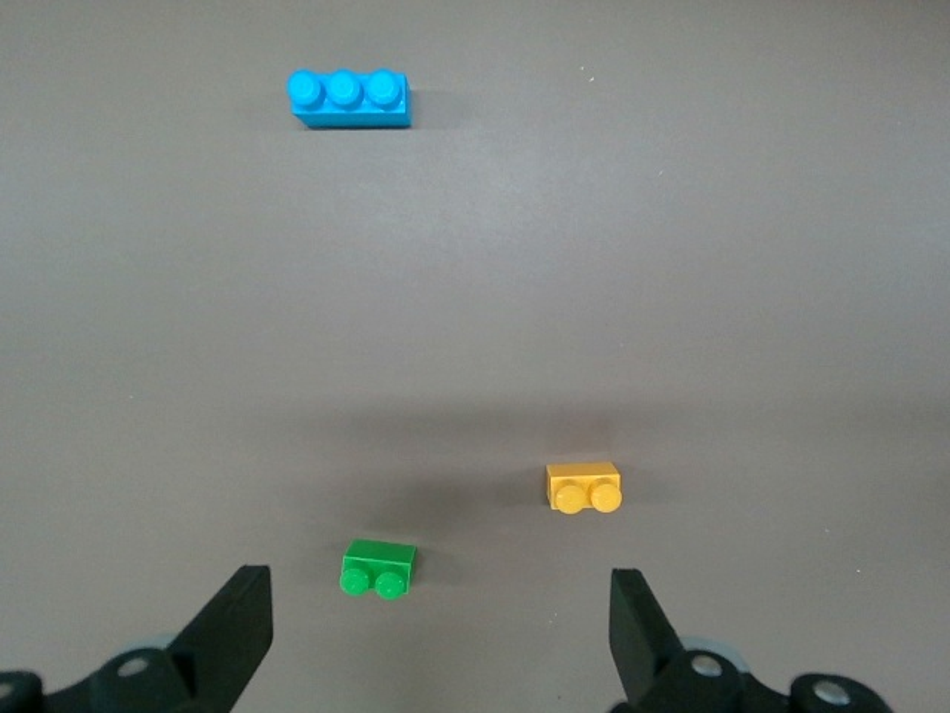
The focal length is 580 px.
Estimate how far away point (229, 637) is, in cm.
12.5
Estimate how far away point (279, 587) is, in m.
0.569
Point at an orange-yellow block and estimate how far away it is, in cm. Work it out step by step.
Pixel: (579, 486)
Edge pixels: (548, 489), (619, 486)
Size in pixels = √((619 − 548)² + (489 − 486)²) = 71 px
Actual size ≈ 6.2 cm
Distance from the camera = focal length × actual size ÷ size in pixels = 580 × 6.2 ÷ 71 = 50.6 cm
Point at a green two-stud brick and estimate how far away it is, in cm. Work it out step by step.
Pixel: (374, 565)
Edge pixels: (343, 565), (411, 573)
Size in pixels = √((411 − 343)² + (573 − 565)²) = 68 px
Actual size ≈ 6.2 cm
Distance from the camera = focal length × actual size ÷ size in pixels = 580 × 6.2 ÷ 68 = 52.9 cm
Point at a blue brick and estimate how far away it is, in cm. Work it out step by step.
Pixel: (342, 100)
Edge pixels: (290, 98), (410, 98)
Size in pixels = 410 − 290 = 120 px
Actual size ≈ 9.7 cm
Distance from the camera = focal length × actual size ÷ size in pixels = 580 × 9.7 ÷ 120 = 46.9 cm
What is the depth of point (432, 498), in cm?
55.5
